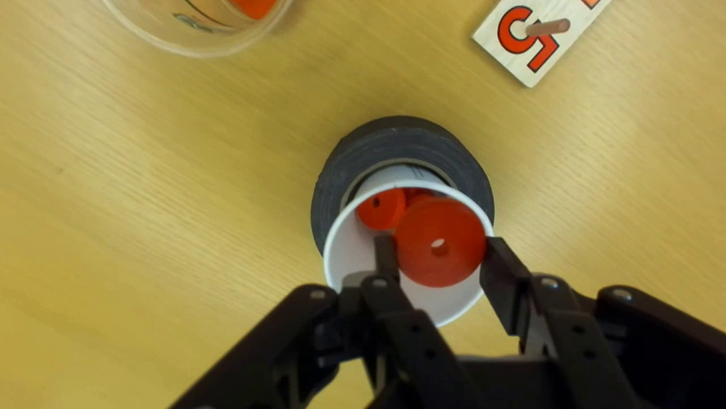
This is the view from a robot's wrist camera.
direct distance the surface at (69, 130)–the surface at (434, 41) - 272 millimetres
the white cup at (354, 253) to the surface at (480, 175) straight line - 92 millimetres
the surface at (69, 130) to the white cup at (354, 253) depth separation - 51 millimetres
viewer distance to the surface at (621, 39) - 275 millimetres
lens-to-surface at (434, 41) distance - 279 millimetres
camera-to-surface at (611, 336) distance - 116 millimetres
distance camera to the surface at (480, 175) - 261 millimetres
